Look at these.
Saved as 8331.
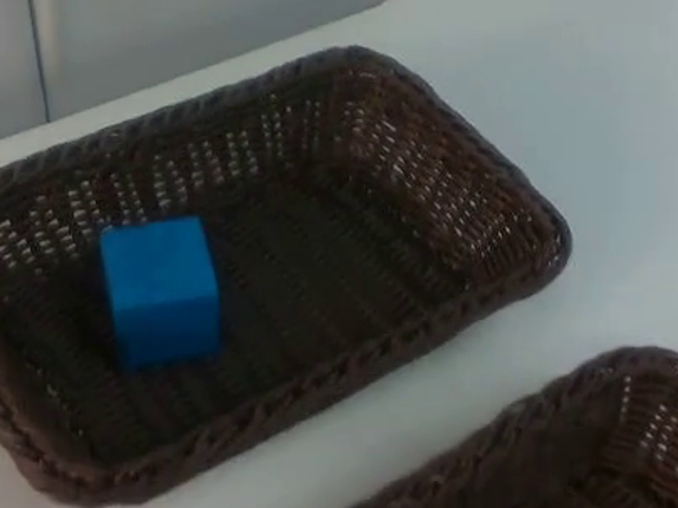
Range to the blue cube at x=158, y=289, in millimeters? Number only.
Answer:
468
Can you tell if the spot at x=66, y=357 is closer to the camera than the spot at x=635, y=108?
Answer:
Yes
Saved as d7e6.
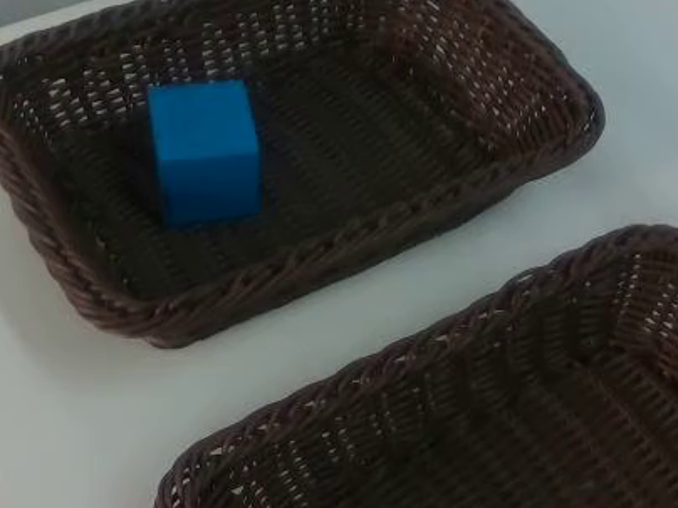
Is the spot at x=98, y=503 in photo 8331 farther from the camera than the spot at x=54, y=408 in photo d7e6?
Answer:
No
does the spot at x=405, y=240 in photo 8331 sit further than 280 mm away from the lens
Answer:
Yes
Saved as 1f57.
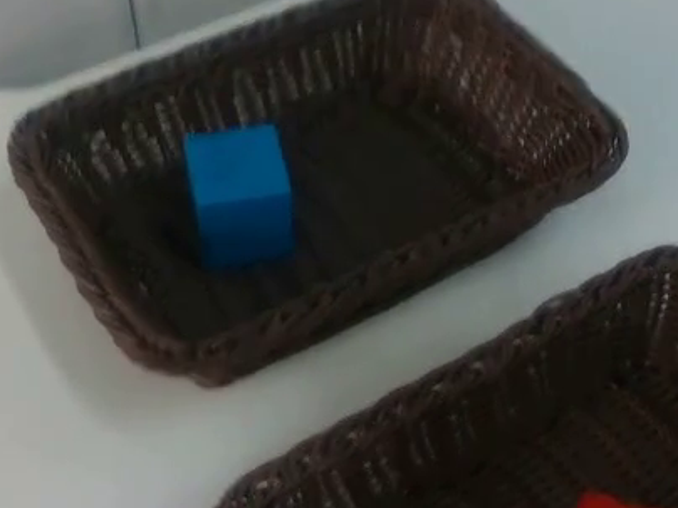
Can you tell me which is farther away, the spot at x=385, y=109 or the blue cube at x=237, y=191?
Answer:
spot at x=385, y=109
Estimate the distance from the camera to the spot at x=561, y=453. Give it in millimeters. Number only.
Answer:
501
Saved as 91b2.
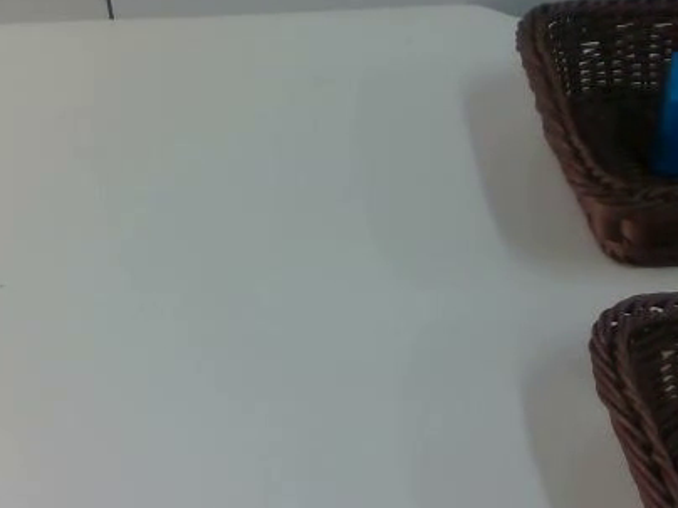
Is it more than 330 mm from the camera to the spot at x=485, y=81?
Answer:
Yes
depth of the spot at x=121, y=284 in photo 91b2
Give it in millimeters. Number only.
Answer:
566
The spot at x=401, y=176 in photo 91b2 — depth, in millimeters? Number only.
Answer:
639
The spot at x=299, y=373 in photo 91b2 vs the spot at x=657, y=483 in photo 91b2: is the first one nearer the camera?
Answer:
No
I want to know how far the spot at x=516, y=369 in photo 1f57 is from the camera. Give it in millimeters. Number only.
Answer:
481
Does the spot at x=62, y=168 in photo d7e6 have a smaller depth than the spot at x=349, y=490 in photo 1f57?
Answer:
No
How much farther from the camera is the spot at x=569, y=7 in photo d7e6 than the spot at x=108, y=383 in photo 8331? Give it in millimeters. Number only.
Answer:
211
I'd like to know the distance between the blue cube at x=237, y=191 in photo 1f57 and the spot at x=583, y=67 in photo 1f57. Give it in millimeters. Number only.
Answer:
293
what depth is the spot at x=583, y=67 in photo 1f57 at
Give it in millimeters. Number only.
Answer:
699
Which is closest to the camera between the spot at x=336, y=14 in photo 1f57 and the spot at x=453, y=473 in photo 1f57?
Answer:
spot at x=453, y=473 in photo 1f57
